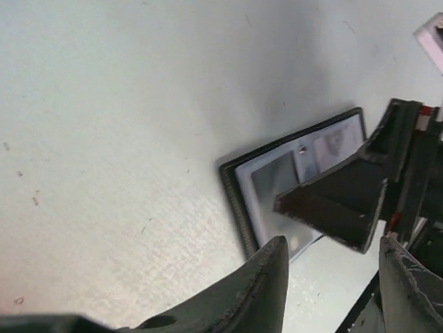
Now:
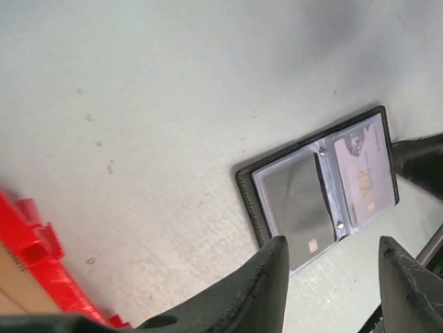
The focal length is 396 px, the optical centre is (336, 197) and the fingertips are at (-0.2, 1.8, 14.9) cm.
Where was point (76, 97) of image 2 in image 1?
out of view
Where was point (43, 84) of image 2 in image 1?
out of view
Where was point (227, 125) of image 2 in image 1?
[169, 145]
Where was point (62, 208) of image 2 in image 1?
out of view
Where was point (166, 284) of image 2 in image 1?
[111, 317]
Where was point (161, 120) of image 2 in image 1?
[92, 144]
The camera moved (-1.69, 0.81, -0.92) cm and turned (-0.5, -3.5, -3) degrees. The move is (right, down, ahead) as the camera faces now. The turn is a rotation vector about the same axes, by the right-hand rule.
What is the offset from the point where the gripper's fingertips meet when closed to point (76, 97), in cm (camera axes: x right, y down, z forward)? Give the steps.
Match in image 1: out of view, so can't triangulate
Depth ~ 21.6 cm
Right of the camera ~ -14.3 cm
Down from the camera ~ -5.6 cm
Offset = (right, down, depth) - fingertips = (-14.3, -5.6, 21.6) - (-0.2, 1.8, 14.9) = (-14.1, -7.4, 6.7) cm
Between the fingers? no
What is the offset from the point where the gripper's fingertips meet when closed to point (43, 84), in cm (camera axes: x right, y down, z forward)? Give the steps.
Match in image 1: out of view, so can't triangulate
Depth ~ 20.5 cm
Right of the camera ~ -15.4 cm
Down from the camera ~ -6.0 cm
Offset = (right, down, depth) - fingertips = (-15.4, -6.0, 20.5) - (-0.2, 1.8, 14.9) = (-15.2, -7.8, 5.6) cm
Between the fingers? no
